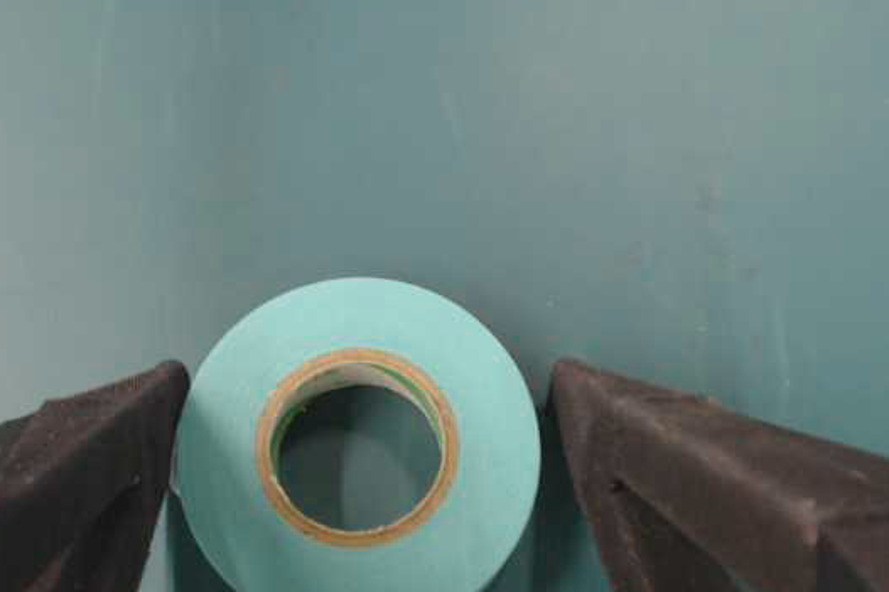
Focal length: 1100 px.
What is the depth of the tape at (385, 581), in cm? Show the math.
True size ≈ 5.3 cm
Edge pixels: (195, 381), (520, 533)
Apparent size = √((520 - 195)² + (533 - 381)²) = 359 px
Depth = focal length × true size / apparent size = 1100 × 5.3 / 359 = 16.2 cm
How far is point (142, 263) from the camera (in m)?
0.18
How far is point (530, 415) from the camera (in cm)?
16.0
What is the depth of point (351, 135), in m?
0.19
